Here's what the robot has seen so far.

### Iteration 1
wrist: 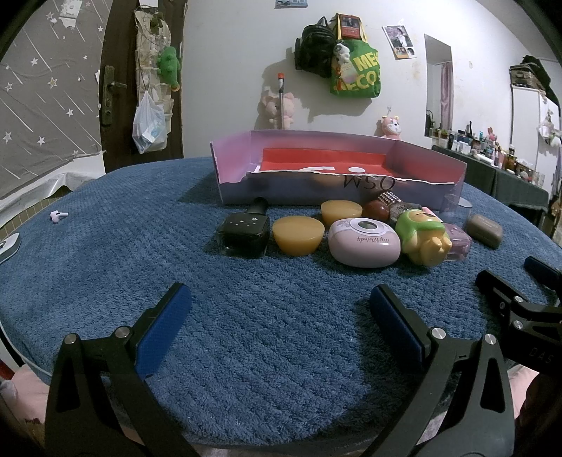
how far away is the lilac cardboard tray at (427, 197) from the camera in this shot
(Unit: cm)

21 cm.

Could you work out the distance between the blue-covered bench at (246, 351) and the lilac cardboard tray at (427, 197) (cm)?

25 cm.

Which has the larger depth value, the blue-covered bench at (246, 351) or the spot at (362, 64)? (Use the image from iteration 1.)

The spot at (362, 64).

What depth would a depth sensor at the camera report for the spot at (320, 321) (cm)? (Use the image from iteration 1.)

10 cm.


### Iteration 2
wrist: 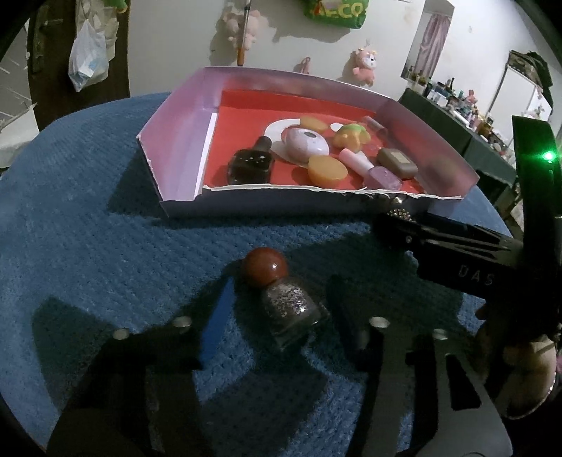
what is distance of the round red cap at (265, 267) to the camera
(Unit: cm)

11 cm.

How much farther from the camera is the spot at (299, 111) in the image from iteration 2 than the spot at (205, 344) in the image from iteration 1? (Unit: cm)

22 cm.


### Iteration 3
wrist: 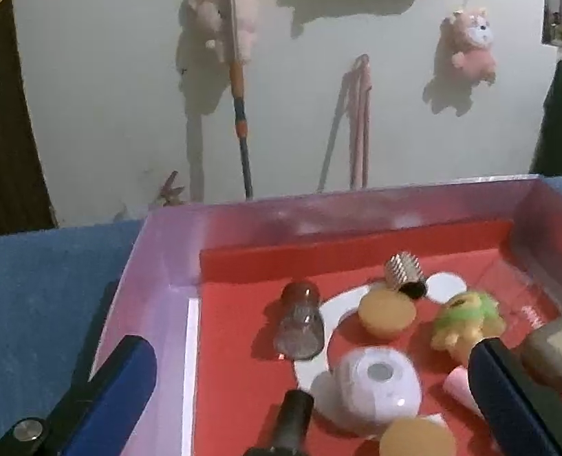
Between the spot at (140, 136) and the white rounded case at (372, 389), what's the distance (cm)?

124 cm.

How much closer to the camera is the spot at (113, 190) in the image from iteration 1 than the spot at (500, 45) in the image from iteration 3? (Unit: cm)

91 cm.

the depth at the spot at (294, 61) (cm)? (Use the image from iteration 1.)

108 cm.

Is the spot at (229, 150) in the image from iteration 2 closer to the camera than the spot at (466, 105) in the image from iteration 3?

Yes.

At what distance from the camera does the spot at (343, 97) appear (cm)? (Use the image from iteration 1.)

119 cm.

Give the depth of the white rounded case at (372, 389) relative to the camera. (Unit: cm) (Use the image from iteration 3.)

20 cm.

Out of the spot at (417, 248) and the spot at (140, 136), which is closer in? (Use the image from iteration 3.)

The spot at (417, 248).

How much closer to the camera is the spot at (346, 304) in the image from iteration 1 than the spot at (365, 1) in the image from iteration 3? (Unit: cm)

101 cm.

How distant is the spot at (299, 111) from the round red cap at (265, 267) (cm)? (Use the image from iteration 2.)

27 cm.

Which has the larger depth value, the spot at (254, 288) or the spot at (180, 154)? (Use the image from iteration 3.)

The spot at (180, 154).

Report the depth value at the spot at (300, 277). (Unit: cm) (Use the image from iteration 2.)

13 cm.

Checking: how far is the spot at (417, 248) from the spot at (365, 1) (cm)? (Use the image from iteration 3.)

107 cm.

